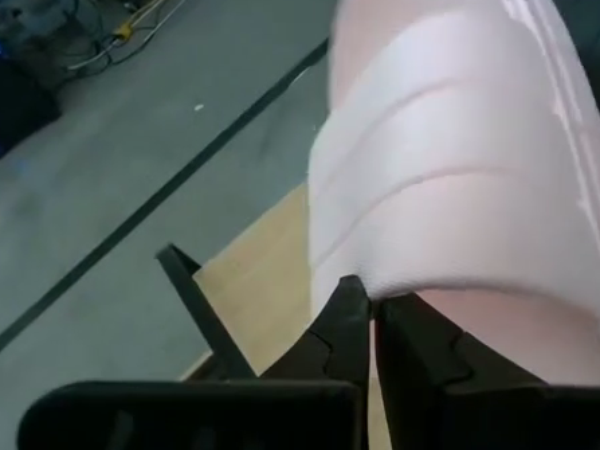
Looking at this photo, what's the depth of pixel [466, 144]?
0.3 ft.
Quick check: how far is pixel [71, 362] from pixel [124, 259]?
1.3 ft.
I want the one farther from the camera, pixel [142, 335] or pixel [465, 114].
Pixel [142, 335].
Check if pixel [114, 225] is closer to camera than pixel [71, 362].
No.
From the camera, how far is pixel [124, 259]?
5.6 ft.
